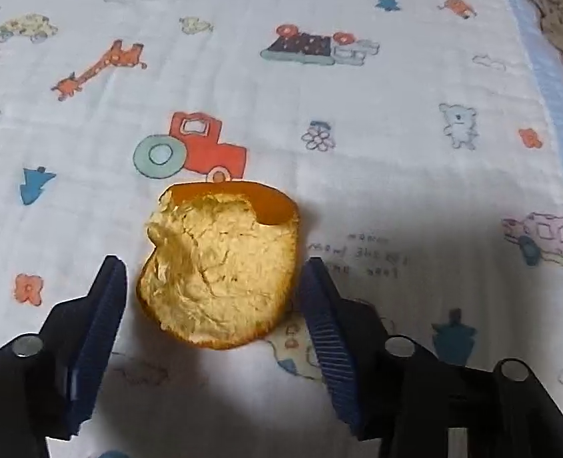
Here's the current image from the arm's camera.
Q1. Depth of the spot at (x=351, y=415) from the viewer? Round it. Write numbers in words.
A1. eight centimetres

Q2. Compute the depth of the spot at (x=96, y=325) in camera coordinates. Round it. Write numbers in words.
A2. nine centimetres

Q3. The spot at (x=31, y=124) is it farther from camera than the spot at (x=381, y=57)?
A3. no

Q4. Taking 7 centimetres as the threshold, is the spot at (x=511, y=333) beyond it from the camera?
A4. yes

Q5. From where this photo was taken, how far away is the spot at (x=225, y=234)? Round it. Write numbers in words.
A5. twelve centimetres

